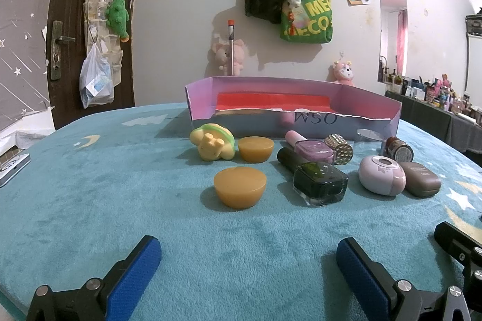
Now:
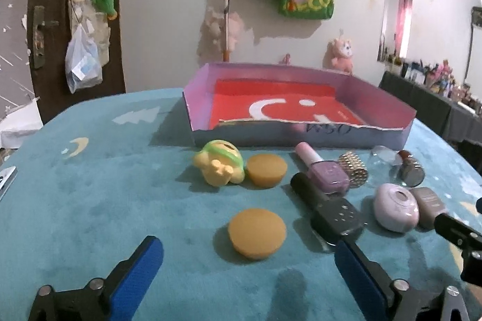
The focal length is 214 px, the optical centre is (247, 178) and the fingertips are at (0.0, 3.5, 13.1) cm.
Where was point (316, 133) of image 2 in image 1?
[305, 123]
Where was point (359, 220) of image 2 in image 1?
[340, 175]
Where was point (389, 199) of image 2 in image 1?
[372, 163]
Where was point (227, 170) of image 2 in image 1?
[218, 142]
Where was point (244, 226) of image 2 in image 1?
[229, 177]
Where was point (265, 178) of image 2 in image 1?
[253, 151]
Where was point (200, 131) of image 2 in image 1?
[200, 120]
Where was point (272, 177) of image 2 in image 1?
[259, 150]
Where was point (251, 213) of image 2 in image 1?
[236, 168]
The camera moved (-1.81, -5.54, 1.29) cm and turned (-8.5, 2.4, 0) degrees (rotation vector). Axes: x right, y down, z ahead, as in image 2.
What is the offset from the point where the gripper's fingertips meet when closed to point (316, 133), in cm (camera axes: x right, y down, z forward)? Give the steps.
Same point in image 1: (305, 123)
Lens distortion: small
Without the rotation = (305, 123) rotated by (8.5, -2.4, 0) degrees = (298, 88)
Shift in y = 88 − 133 = -45 px
Pixels from centre = 88 − 178 = -90 px
Depth = (focal length × move down − pixels from centre × move ahead) ÷ shift = (214 × (-5.54) − (-90) × 1.29) ÷ (-45) = (-1185.56 − (-116.1)) ÷ (-45) = -1069.46 ÷ (-45) = 23.8 cm
Right of the camera ≈ 8.1 cm
Down from the camera ≈ -5.3 cm
From the fingertips = (right, down, depth) − fingertips = (8.1, -5.3, 23.8) − (0.0, 3.5, 13.1) = (8.1, -8.8, 10.7) cm
Would closing now pinch that exact spot? no
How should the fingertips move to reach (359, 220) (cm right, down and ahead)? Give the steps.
Same point in image 1: (340, 175)
Lens distortion: large, but it has little effect on this depth
Without the rotation = (340, 175) rotated by (8.5, -2.4, 0) degrees = (331, 143)
Shift in y = 143 − 220 = -77 px
Pixels from centre = 143 − 178 = -35 px
Depth = (focal length × move down − pixels from centre × move ahead) ÷ shift = (214 × (-5.54) − (-35) × 1.29) ÷ (-77) = (-1185.56 − (-45.15)) ÷ (-77) = -1140.41 ÷ (-77) = 14.8 cm
Right of the camera ≈ 8.7 cm
Down from the camera ≈ 3.2 cm
From the fingertips = (right, down, depth) − fingertips = (8.7, 3.2, 14.8) − (0.0, 3.5, 13.1) = (8.7, -0.3, 1.7) cm
Would closing now pinch that exact spot? no
